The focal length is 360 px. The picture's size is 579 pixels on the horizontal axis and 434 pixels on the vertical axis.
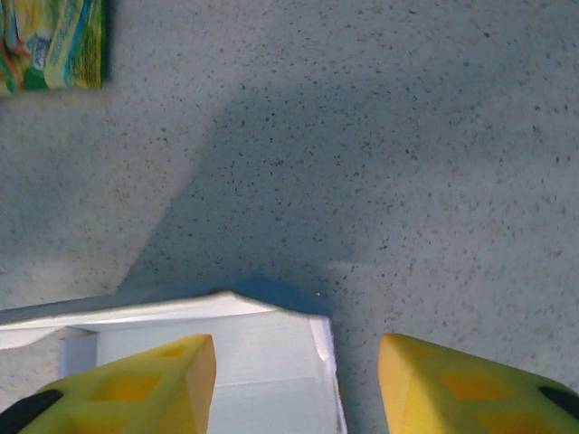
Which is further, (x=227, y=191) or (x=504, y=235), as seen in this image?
(x=227, y=191)

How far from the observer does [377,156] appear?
26.6 cm

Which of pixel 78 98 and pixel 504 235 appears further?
pixel 78 98

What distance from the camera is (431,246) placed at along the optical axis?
9.83 inches

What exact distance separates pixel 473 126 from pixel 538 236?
0.088 metres

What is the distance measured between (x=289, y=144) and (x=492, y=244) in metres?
0.164

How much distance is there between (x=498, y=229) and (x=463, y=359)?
0.659ft

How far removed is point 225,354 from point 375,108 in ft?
0.721

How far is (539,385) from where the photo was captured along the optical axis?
6.3cm

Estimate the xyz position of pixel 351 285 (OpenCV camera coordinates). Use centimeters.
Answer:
(4.4, 4.7, 25.7)

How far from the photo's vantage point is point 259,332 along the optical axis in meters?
0.265

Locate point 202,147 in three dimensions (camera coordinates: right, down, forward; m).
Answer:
(-0.074, -0.061, 0.295)

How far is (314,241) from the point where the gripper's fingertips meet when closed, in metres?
0.175

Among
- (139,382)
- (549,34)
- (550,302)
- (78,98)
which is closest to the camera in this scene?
(139,382)

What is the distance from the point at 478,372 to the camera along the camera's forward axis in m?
0.070

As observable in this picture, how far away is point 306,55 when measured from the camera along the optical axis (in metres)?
0.288

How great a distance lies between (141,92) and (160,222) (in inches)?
4.76

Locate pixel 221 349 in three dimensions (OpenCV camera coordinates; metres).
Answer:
(-0.053, 0.098, 0.269)

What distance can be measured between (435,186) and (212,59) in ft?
0.700

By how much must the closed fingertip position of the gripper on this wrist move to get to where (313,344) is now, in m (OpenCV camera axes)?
(0.015, 0.056, 0.163)

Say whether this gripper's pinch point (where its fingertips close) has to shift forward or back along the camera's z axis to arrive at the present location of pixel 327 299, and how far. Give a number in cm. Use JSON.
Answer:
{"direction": "forward", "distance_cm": 16.6}

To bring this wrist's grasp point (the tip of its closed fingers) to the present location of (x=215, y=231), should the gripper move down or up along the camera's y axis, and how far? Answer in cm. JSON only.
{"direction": "up", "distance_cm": 2.6}

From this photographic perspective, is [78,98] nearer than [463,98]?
No

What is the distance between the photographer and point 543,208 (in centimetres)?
23.9

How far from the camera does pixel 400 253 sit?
25.3cm

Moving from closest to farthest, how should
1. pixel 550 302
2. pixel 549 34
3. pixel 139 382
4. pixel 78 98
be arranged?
pixel 139 382, pixel 550 302, pixel 549 34, pixel 78 98

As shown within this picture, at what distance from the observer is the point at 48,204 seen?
0.319m
